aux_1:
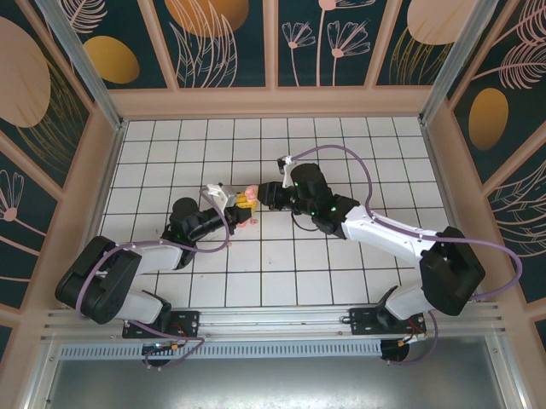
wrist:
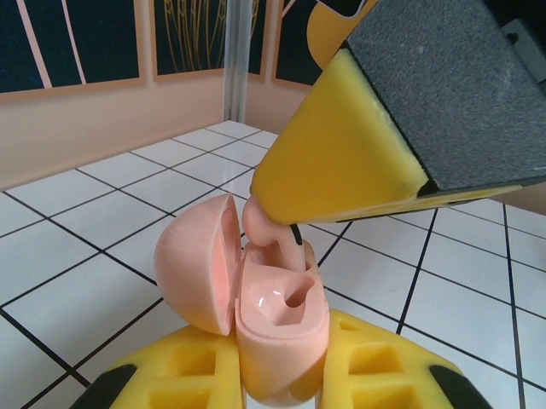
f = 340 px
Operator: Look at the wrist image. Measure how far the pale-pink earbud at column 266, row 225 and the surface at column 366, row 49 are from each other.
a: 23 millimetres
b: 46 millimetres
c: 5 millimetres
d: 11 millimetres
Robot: b
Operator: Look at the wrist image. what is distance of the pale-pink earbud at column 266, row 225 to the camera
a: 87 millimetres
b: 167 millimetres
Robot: a
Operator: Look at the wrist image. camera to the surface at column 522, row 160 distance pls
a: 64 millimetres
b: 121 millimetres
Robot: a
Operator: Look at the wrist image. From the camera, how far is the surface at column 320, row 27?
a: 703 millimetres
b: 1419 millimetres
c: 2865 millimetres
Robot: a
